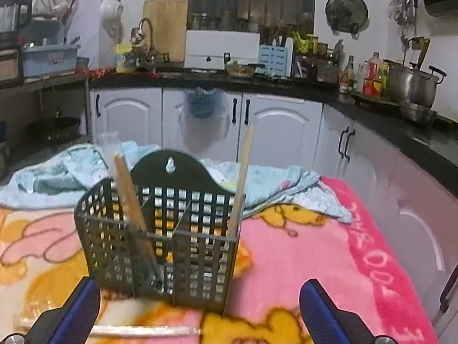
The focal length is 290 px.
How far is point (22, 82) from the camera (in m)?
0.963
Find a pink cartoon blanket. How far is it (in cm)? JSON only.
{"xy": [7, 264], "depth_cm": 36.2}
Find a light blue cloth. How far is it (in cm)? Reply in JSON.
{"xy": [55, 184], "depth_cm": 56.0}
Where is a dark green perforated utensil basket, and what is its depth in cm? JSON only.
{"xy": [185, 208], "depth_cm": 34.5}
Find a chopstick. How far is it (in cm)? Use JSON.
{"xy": [238, 204], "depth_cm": 31.0}
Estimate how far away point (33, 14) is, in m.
1.062
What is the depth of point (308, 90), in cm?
133.5
